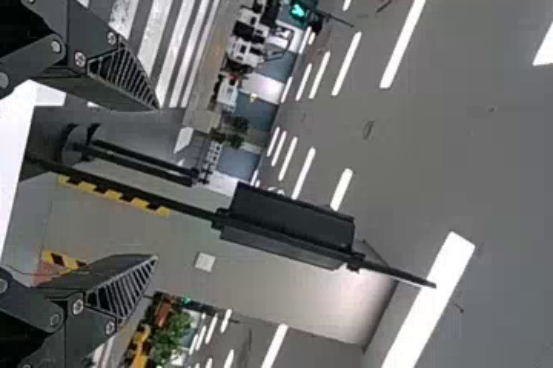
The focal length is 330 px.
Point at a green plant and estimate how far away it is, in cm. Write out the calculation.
Pixel: (168, 336)
Edge pixels: (157, 331), (180, 343)
Apparent size = √((180 - 157)² + (343 - 331)²) = 26 px
Actual size ≈ 72.2 cm
Distance from the camera = focal length × actual size / apparent size = 330 × 72.2 / 26 = 916.4 cm
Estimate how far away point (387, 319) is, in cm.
263.3
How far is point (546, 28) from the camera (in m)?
2.092
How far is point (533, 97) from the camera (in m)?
1.994
